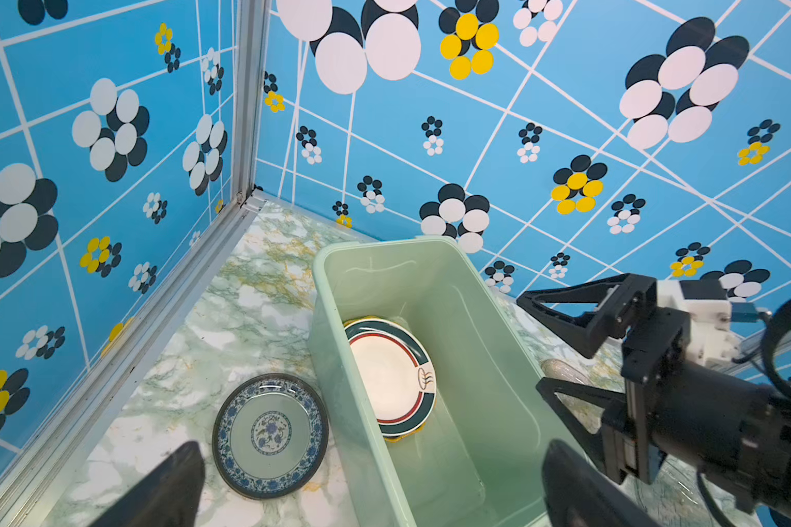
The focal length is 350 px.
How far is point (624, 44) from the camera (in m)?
0.507
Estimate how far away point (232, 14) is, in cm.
52.7
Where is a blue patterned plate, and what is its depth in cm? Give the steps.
Position in the image: (272, 429)
Endpoints: (213, 436), (327, 436)
Size in the image = 327 − 213 = 114 px
Real size ≈ 15.2 cm
Distance = focal length × real size / size in the image = 350 × 15.2 / 114 = 46.7 cm
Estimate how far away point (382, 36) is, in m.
0.556
